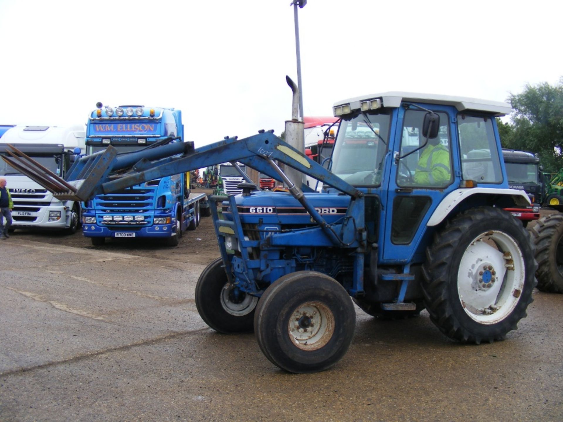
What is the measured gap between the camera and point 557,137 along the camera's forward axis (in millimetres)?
36250

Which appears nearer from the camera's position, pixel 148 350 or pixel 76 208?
pixel 148 350

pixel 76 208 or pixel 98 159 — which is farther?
pixel 76 208

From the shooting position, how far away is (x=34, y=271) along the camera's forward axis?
1027 cm

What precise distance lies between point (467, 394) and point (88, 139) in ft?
39.8

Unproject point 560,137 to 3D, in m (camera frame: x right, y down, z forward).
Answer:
(17.51, -4.63, 36.09)

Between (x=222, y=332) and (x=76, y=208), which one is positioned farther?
(x=76, y=208)

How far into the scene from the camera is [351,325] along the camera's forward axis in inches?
201

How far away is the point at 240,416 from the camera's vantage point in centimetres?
406

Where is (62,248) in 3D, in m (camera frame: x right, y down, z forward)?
(-5.38, 0.91, 14.11)

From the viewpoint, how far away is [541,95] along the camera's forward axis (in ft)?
124

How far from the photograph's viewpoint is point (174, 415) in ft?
13.4

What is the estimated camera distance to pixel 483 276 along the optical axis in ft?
19.9

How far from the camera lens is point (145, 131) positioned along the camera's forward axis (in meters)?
14.2

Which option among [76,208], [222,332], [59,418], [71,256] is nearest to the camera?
[59,418]

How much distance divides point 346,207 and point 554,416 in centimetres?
258

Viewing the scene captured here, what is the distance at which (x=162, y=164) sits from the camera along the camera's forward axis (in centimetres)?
511

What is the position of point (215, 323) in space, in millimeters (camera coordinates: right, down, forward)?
(-721, 1220, 6242)

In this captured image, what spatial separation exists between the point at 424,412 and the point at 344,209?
2.20m

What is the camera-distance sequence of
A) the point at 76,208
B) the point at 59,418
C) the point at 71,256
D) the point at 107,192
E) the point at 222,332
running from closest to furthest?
the point at 59,418 < the point at 107,192 < the point at 222,332 < the point at 71,256 < the point at 76,208

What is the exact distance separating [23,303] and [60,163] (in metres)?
9.65

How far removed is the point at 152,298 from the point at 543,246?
596 cm

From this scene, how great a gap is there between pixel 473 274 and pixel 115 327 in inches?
157
